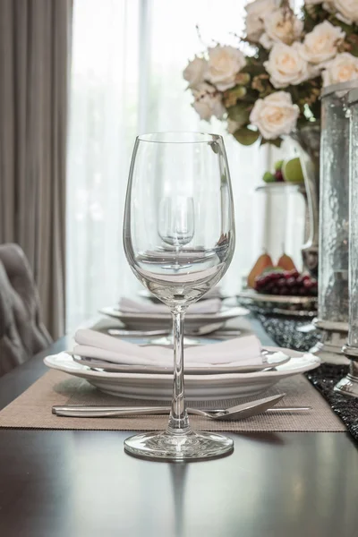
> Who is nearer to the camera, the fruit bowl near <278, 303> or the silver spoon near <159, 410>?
the silver spoon
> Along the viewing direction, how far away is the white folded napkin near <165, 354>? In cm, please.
114.7 cm
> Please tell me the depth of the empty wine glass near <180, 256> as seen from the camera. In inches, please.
37.5 in
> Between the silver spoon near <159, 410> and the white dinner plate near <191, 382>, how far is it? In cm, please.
4.3 cm
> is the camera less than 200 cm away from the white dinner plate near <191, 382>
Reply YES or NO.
YES
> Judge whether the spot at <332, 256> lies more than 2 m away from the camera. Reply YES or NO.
NO
